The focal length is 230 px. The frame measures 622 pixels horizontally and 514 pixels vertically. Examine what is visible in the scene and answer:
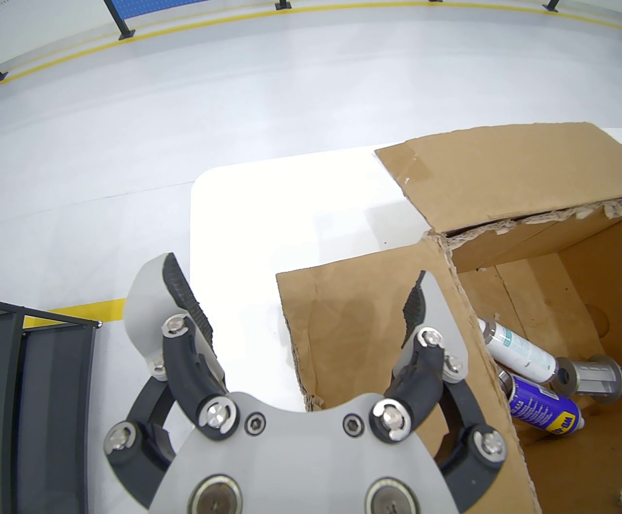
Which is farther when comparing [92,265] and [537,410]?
[92,265]

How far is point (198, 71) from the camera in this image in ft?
5.224

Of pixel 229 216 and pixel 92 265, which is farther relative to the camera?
pixel 92 265

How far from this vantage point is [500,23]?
5.816 feet

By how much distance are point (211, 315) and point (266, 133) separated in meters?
1.345

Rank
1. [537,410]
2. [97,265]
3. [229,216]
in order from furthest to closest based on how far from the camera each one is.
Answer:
[97,265] > [229,216] > [537,410]

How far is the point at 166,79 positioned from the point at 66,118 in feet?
2.460

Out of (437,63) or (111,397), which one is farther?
(437,63)

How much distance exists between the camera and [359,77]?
1514 millimetres

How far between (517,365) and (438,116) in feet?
5.284

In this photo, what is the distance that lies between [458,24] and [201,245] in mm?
2806

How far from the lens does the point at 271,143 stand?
133.1 cm

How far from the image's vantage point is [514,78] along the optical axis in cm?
148.8

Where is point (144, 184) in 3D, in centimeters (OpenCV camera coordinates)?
(-87.3, -42.4, 125.8)

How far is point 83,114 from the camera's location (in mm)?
1487

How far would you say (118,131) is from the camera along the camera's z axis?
55.60 inches

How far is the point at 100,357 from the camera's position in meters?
0.934

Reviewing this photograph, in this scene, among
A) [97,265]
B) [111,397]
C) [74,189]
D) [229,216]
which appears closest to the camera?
[229,216]

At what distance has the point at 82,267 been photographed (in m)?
1.088

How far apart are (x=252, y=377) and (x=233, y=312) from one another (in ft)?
0.275

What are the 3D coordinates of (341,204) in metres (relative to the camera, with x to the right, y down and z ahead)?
(0.062, -0.088, 0.362)

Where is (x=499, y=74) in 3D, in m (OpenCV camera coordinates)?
(1.405, -1.323, 1.502)

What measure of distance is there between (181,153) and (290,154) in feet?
2.092
